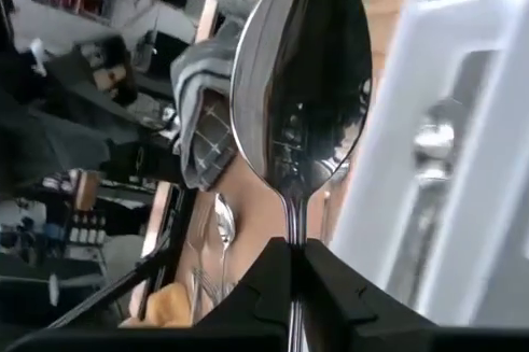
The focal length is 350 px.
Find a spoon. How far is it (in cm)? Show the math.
Position in the image: (301, 82)
Opposite edges: (234, 129), (361, 129)
Apparent size = 361 - 234 = 127 px
True size ≈ 3.6 cm
Distance = focal length · true size / apparent size = 350 · 3.6 / 127 = 9.9 cm
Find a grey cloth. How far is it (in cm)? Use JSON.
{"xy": [203, 66], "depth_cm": 39.7}
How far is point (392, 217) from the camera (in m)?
0.227
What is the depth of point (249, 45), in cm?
9.5
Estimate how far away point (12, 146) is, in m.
0.188
